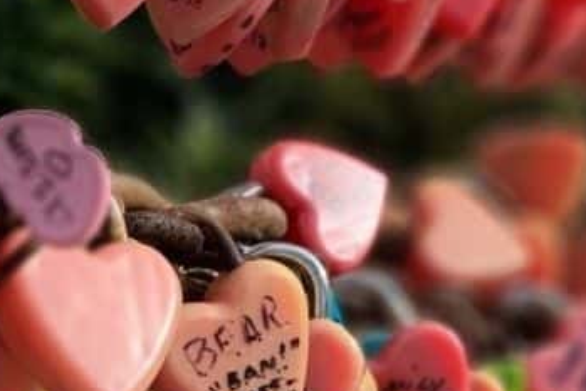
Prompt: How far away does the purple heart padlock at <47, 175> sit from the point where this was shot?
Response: 0.563m

